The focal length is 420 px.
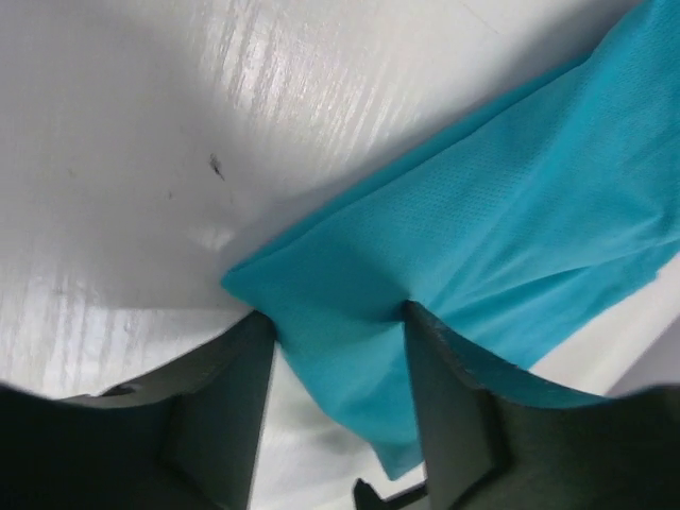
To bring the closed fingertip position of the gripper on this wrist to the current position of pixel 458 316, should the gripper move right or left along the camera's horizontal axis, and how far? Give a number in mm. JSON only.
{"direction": "right", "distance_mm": 57}

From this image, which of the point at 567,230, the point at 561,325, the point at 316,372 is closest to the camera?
the point at 316,372

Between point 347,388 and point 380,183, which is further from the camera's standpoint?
point 347,388

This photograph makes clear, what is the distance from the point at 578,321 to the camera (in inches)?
10.60

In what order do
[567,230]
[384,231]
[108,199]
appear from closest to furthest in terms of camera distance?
[108,199] < [384,231] < [567,230]

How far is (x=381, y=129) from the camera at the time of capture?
129 mm

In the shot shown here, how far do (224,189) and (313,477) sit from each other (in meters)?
0.217

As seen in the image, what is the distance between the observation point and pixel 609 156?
17.3 centimetres

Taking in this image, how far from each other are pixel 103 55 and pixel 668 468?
0.348 feet

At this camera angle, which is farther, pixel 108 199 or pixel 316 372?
pixel 316 372

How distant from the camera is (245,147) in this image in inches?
4.33

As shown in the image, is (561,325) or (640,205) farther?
(561,325)

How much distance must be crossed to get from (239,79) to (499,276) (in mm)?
133

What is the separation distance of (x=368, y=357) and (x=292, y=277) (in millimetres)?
53

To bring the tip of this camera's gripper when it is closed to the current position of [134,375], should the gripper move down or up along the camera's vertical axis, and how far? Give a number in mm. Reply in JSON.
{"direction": "down", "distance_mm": 20}

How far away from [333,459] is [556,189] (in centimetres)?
20.3

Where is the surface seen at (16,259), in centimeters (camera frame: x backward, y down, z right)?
(-9.8, -0.1, -7.5)

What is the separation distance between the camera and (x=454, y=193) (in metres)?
0.137

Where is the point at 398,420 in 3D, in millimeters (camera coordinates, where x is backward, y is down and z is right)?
(-209, 79, 32)

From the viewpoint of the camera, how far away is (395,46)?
0.376 ft

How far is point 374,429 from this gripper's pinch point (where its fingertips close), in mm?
85

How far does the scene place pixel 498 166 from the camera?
139mm

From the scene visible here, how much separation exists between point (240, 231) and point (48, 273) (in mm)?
50

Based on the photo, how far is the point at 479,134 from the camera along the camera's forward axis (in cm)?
13.6

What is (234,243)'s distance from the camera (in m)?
0.127

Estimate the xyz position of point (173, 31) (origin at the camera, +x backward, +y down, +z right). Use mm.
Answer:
(-86, -49, -34)

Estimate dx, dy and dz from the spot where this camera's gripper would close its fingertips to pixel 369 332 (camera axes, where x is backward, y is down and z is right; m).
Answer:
(-0.007, 0.008, 0.014)
